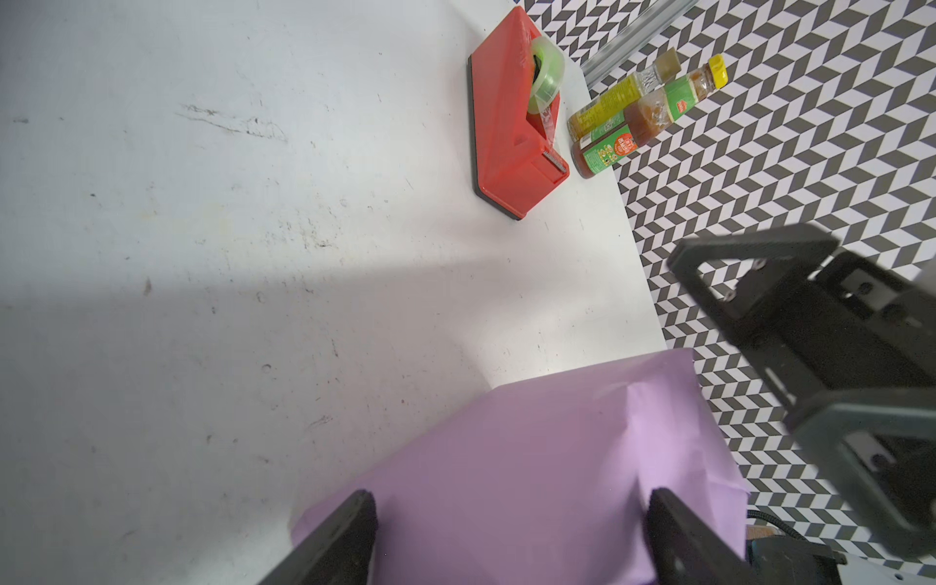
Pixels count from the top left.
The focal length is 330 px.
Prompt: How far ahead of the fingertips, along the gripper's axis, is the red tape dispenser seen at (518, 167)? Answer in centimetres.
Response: 22.8 cm

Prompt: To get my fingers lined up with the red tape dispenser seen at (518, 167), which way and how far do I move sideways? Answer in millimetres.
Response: 21 mm to the right

